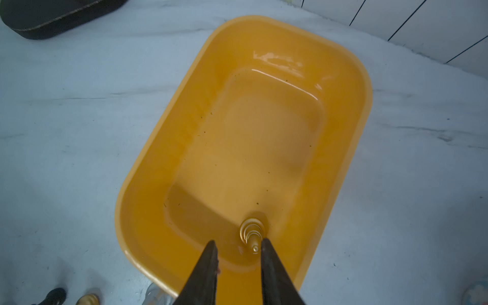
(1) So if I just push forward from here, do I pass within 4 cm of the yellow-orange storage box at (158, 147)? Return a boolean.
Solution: false
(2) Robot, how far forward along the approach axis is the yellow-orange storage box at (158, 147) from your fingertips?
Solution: roughly 9 cm
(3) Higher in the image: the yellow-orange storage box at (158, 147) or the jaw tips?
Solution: the yellow-orange storage box at (158, 147)
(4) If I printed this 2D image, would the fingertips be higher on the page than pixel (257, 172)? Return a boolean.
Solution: false
